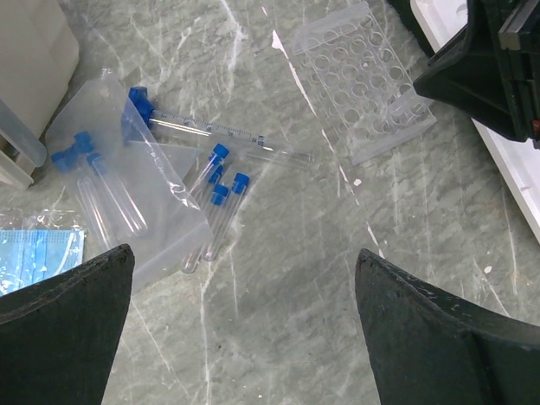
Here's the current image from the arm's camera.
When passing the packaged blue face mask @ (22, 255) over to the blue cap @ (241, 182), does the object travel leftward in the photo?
no

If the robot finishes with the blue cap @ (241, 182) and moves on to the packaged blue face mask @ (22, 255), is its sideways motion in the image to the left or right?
left

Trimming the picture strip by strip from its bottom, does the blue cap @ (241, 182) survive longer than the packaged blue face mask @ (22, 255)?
yes

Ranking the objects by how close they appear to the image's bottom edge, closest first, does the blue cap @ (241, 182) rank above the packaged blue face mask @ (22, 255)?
no

